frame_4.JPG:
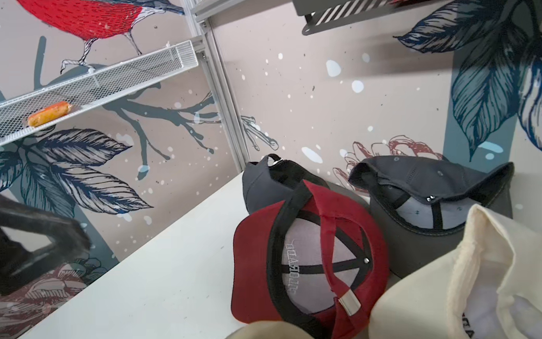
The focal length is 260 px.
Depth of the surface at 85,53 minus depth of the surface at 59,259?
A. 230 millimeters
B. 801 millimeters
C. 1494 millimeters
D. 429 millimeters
D. 429 millimeters
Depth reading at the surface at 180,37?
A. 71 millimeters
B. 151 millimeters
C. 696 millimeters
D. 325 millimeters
C. 696 millimeters
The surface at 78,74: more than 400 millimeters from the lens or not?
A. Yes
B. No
A. Yes
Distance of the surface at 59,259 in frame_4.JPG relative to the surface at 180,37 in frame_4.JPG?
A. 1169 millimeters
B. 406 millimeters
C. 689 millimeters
C. 689 millimeters
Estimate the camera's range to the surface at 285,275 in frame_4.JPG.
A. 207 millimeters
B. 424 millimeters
B. 424 millimeters
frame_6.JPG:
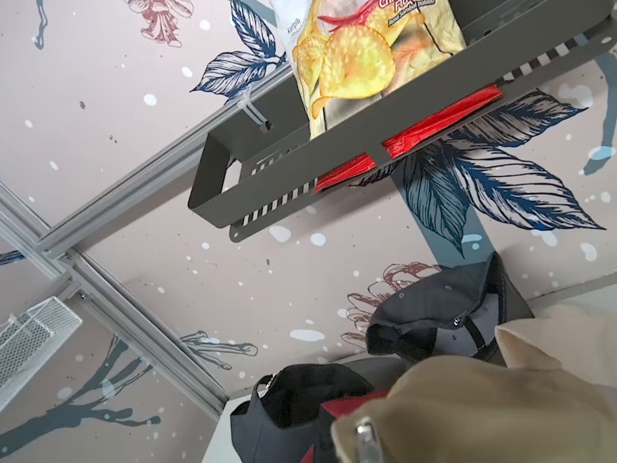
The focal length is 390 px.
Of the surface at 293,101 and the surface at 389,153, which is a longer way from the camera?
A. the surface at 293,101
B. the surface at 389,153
A. the surface at 293,101
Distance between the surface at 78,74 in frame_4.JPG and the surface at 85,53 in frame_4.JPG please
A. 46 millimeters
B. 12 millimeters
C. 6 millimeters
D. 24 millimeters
A. 46 millimeters
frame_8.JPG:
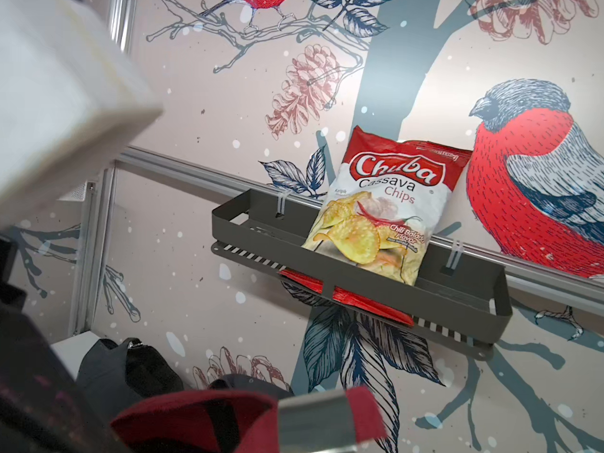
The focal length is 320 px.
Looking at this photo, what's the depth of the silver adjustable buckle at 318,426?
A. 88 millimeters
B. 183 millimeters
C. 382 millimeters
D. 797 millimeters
A. 88 millimeters
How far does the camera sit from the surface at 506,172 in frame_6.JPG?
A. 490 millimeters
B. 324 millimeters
A. 490 millimeters
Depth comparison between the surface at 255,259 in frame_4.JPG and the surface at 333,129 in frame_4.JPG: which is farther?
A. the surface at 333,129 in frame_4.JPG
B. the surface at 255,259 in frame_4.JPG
A. the surface at 333,129 in frame_4.JPG
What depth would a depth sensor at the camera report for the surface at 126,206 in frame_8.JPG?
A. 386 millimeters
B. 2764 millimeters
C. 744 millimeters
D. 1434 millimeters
C. 744 millimeters
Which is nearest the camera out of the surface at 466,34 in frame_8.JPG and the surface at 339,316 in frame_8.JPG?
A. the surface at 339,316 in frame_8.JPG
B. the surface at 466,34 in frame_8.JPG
B. the surface at 466,34 in frame_8.JPG
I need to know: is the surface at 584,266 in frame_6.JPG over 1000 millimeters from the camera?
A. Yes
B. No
B. No
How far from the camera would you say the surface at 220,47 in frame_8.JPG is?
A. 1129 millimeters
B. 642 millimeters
B. 642 millimeters
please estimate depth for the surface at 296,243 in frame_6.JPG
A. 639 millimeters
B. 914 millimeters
A. 639 millimeters
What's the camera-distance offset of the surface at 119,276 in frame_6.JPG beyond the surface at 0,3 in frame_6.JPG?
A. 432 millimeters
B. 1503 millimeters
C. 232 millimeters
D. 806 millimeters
C. 232 millimeters
